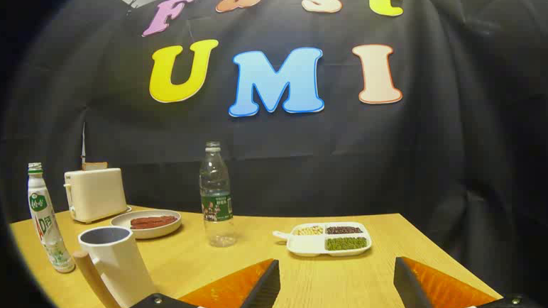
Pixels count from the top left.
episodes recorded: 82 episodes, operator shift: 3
(1) please estimate depth for pixel (490, 82)
I need it in centimetres.
Solution: 51.9 centimeters
(2) I want to know how far the shallow plate near (148, 222) is from the camera. I need it in centimetres.
Solution: 50.9 centimeters
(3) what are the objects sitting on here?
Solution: They're on a light wood-coloured tabletop.
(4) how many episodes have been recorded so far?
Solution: 82 episodes have been recorded so far.
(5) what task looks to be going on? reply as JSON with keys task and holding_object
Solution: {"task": "probably tabletop manipulation of food and kitchen items, exact step unclear", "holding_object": false}
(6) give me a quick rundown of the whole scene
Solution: A table holds a white mug, a clear bottle with a green label, a white and green bottle, a small white toaster-like item, a dish of reddish-brown food and a divided white dish of grains or beans. Behind it is a dark cloth backdrop with colourful letters, including U, M and I. Two gripper fingers with orange inner faces show at the bottom, not holding anything visible.
